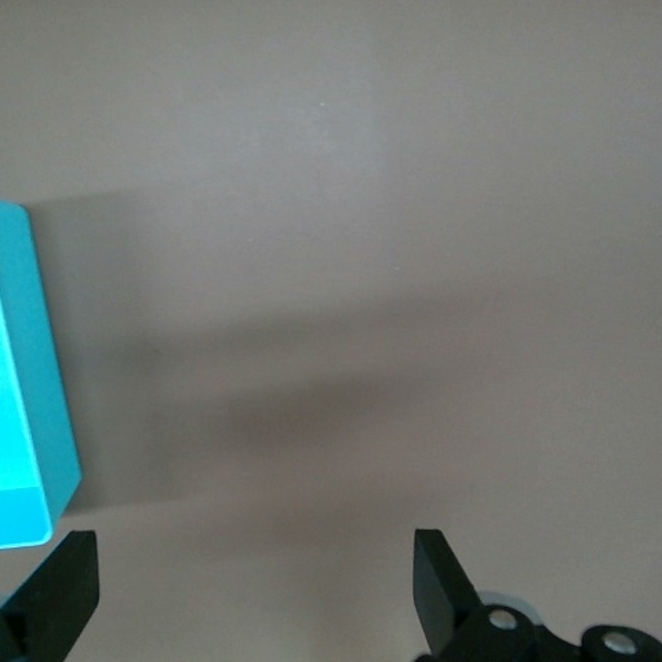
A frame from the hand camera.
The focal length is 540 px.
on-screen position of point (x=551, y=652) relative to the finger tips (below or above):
below
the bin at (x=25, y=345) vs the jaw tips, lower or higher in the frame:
higher
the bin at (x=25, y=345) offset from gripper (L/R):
left by 23.0 cm
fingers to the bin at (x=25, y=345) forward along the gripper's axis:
31.9 cm
